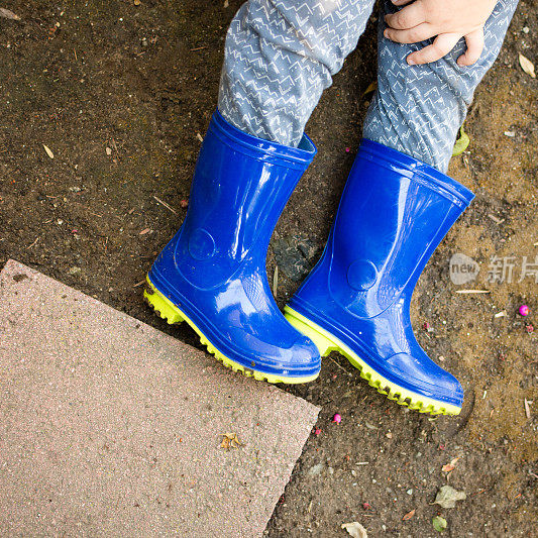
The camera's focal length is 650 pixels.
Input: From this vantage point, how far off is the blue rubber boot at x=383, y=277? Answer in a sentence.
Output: Measured from the camera, the blue rubber boot at x=383, y=277 is 51.4 centimeters away.
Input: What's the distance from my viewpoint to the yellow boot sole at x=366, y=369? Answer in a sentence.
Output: Measured from the camera, the yellow boot sole at x=366, y=369 is 51.9 centimeters away.
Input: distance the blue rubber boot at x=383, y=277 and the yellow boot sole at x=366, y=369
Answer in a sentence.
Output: As the crow flies, the blue rubber boot at x=383, y=277 to the yellow boot sole at x=366, y=369 is 7.5 centimeters.
